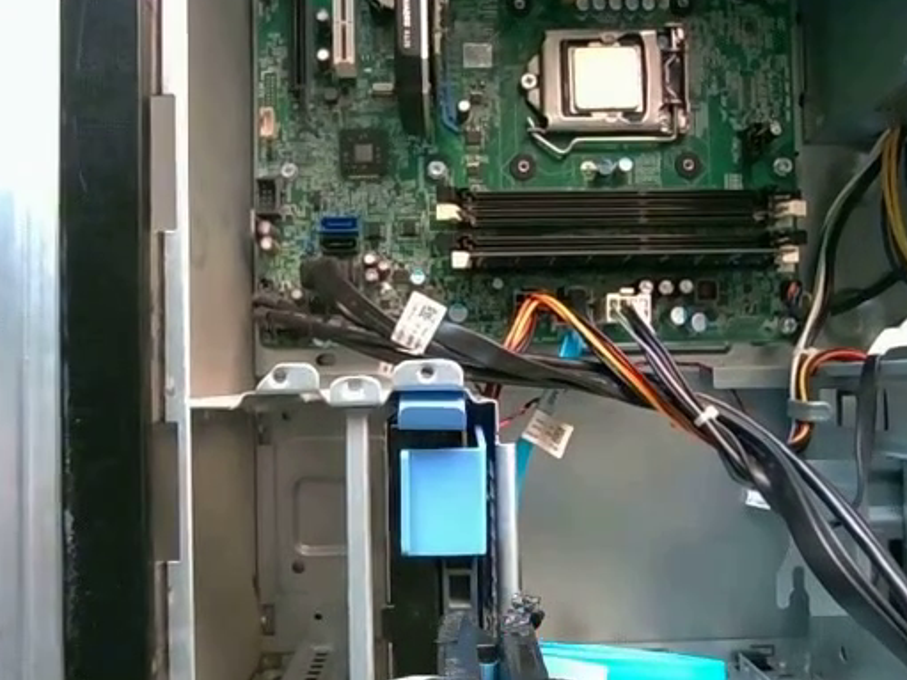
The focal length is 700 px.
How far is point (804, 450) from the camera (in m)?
0.301
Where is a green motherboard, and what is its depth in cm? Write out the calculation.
Pixel: (501, 116)
Opposite edges: (258, 142), (794, 142)
Span in pixels = 794 − 258 = 536 px
Physical span ≈ 24.2 cm
Distance from the camera = focal length × physical span ÷ span in pixels = 700 × 24.2 ÷ 536 = 31.6 cm
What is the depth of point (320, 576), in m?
0.322
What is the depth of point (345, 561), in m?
0.323
